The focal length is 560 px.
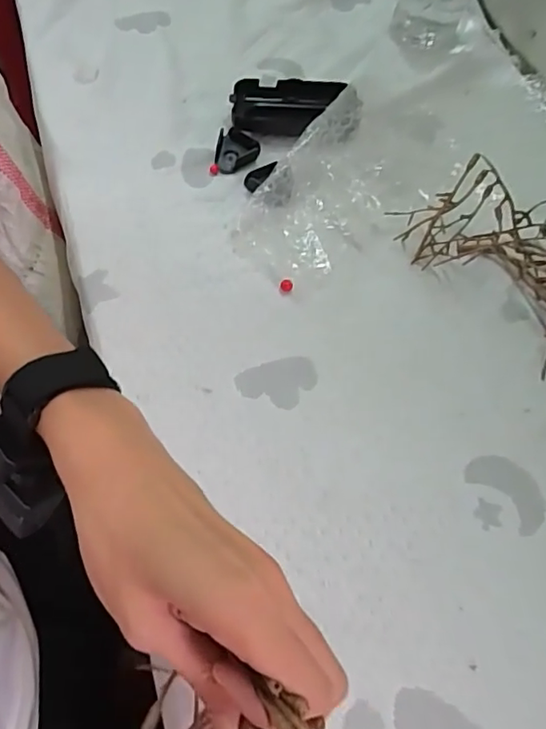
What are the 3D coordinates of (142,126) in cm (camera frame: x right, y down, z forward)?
(-12.3, -21.9, 47.8)

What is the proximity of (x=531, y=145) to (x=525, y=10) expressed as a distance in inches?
7.03

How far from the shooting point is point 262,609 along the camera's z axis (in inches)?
8.65

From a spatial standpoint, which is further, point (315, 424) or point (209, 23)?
point (209, 23)

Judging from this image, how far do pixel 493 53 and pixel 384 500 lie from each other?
467mm

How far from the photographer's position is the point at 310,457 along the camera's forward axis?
0.383 m

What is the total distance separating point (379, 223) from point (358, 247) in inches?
1.07

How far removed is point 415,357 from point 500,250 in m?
0.119

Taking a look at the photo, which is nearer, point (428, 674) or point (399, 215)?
point (428, 674)

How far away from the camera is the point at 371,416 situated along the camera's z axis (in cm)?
40.1

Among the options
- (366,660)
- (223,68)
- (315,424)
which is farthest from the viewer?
(223,68)

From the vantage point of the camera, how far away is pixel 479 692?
1.135 feet

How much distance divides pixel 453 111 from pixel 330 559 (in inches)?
16.30

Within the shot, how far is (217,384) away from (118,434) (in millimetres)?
134

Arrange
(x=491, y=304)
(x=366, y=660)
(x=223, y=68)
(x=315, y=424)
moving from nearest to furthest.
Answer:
1. (x=366, y=660)
2. (x=315, y=424)
3. (x=491, y=304)
4. (x=223, y=68)

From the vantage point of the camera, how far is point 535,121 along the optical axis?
0.540 meters

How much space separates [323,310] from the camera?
42.8cm

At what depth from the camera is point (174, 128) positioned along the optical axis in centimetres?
47.9

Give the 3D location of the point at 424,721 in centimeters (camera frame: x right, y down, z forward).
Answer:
(7.2, 18.4, 33.5)

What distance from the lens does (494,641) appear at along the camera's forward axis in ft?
1.175

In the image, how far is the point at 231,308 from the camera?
1.359 feet

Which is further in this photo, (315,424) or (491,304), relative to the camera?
(491,304)

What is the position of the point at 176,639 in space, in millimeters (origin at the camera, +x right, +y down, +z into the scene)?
(-43, 110, 237)
